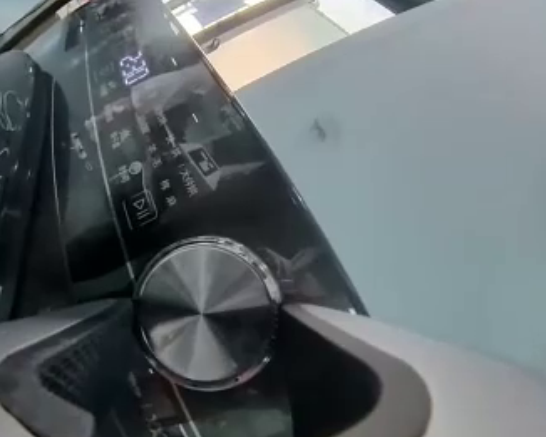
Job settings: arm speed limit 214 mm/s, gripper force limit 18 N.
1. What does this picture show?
It shows a gripper with its fingers on either side of a round metallic dial on a dark appliance control panel.
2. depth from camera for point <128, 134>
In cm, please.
11.5
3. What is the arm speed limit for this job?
The arm speed limit is 214 mm/s.
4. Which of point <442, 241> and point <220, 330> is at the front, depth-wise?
point <220, 330>
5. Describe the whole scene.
A glossy dark control panel with lit white symbols runs down the image, with a round metallic dial near its lower end. Grey and black gripper fingers reach in from the bottom on both sides of the dial. A plain pale blue-grey surface fills much of the right side.
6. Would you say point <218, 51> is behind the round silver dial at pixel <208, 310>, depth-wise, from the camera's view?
yes
